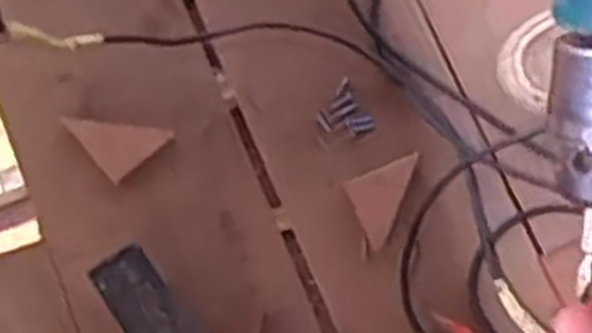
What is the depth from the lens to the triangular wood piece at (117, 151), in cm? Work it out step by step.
Edge pixels: (67, 130), (172, 131)
True span parallel to the image plane ≈ 9.1 cm
Span in the image = √((172 - 67)² + (131 - 130)²) = 105 px
Focal length ≈ 1050 px
Distance from the camera = focal length × true span / span in the image = 1050 × 9.1 / 105 = 91.0 cm
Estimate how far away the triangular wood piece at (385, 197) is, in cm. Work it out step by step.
Edge pixels: (343, 187), (419, 155)
True span parallel to the image plane ≈ 7.1 cm
Span in the image = √((419 - 343)² + (187 - 155)²) = 82 px
Distance from the camera = focal length × true span / span in the image = 1050 × 7.1 / 82 = 90.9 cm
